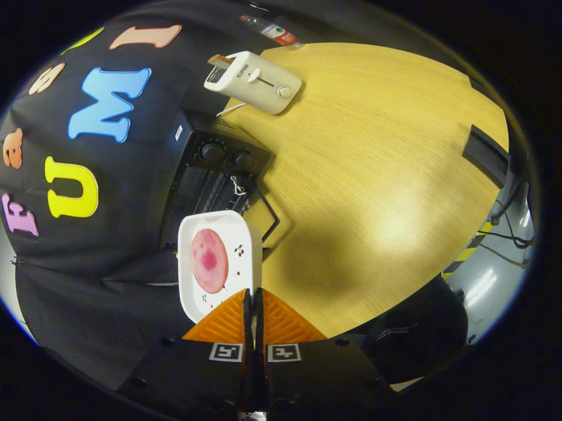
The depth of the wooden table @ (377, 175) is 21.7cm.
Point (310, 264) and the wooden table @ (377, 175) are 17.2cm apart.
Of point (224, 140) and point (342, 305), the one nearer the lens is point (342, 305).
The camera sees point (320, 259) at a depth of 25.8cm.
The actual distance between point (342, 305) and point (320, 259) is close to 8.3cm.
Seen from the camera, point (310, 264) lies at a depth of 27.0cm.
Point (317, 311) lies at roughly 23.6cm from the camera.
